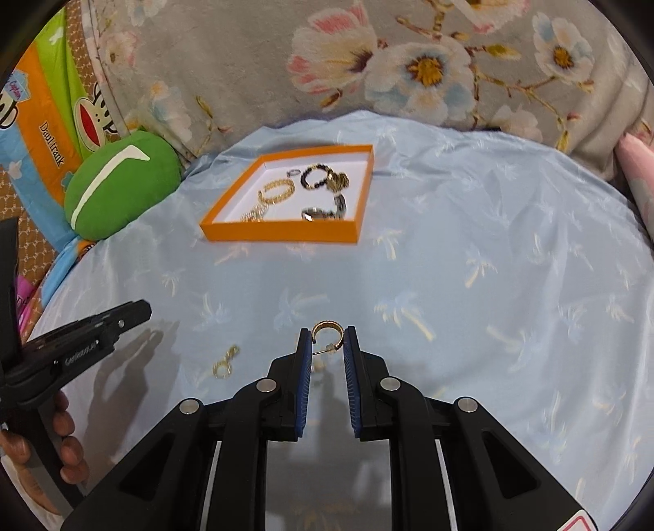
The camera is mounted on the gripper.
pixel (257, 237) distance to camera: 291mm
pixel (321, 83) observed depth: 387mm
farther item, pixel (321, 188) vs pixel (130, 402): pixel (321, 188)
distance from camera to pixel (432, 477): 40mm
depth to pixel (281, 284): 240mm
